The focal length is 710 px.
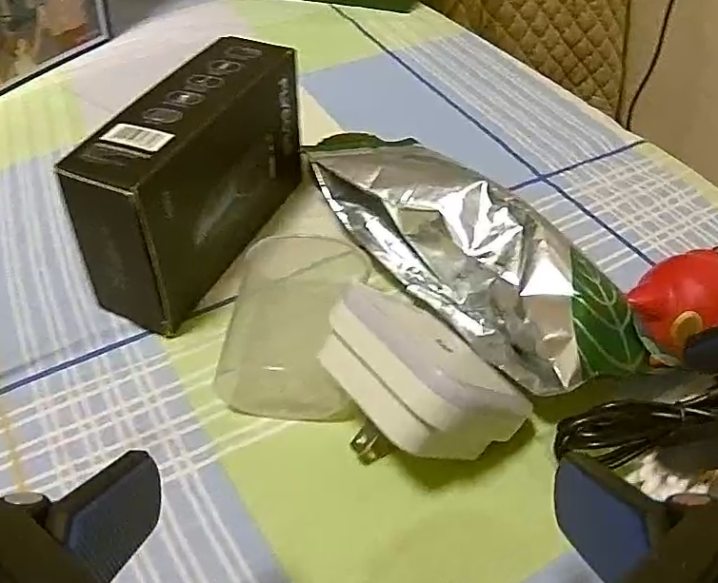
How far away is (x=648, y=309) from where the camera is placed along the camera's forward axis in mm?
253

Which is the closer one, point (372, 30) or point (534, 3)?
point (372, 30)

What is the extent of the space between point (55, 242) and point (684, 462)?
30.9 centimetres

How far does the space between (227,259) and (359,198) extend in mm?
67

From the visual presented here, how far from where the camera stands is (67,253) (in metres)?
0.341

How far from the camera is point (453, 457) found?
0.766 feet

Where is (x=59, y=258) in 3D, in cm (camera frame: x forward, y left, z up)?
(33.8, 15.2, 1.7)

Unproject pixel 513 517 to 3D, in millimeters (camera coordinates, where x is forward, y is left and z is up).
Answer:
(238, -54, -80)

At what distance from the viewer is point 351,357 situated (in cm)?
23.1

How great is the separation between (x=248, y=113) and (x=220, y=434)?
0.455 ft

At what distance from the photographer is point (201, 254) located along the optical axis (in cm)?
30.1

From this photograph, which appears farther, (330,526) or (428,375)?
(330,526)

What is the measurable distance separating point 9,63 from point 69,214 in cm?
26.7

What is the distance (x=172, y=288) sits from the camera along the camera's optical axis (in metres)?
0.288

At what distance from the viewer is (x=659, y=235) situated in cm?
34.9

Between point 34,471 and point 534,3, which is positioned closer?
point 34,471

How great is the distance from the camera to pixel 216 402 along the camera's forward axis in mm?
277
